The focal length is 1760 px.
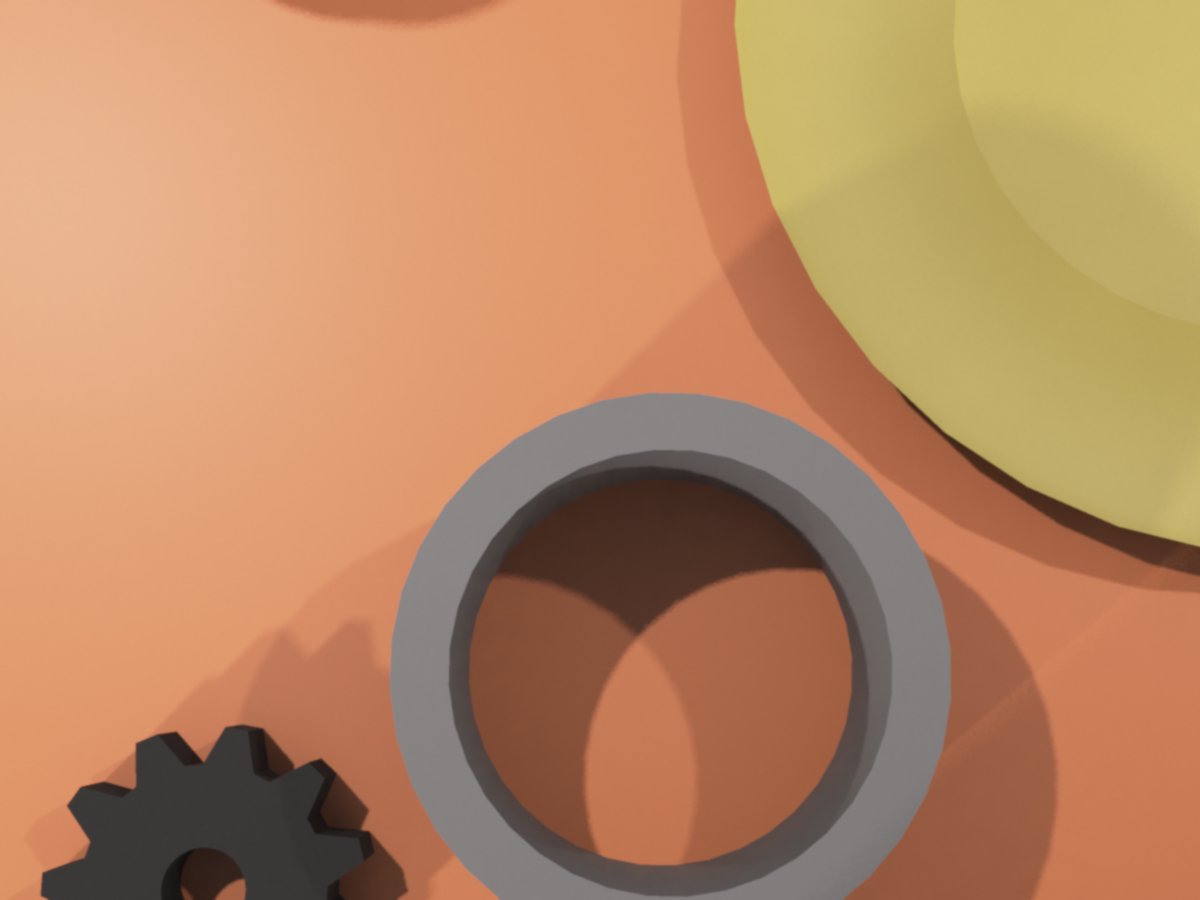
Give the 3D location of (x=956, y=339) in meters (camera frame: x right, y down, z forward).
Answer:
(0.070, -0.022, 0.343)

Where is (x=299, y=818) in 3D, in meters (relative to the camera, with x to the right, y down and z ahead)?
(-0.056, 0.069, 0.329)

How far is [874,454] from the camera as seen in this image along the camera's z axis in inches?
13.91

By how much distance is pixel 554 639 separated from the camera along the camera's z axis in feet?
1.144

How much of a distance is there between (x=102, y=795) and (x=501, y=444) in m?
0.102

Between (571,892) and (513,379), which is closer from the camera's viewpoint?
(571,892)

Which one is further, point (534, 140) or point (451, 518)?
point (534, 140)

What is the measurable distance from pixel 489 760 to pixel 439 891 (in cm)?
2.7

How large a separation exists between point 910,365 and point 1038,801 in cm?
8.9

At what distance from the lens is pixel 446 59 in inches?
14.31

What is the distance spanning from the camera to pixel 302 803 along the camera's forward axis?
0.329 meters

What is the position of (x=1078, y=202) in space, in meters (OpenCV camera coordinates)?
(0.097, -0.050, 0.356)

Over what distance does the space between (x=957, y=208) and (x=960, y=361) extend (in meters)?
0.033

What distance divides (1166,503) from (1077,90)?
0.286 feet

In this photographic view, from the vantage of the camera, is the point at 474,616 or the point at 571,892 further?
the point at 474,616

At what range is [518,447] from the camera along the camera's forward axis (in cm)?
30.5

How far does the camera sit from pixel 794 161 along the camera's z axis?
345 mm

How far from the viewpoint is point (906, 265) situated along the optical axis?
13.59 inches

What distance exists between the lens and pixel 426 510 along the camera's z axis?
1.155ft

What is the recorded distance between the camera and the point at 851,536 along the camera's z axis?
303 millimetres

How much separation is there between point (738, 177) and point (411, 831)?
147 mm
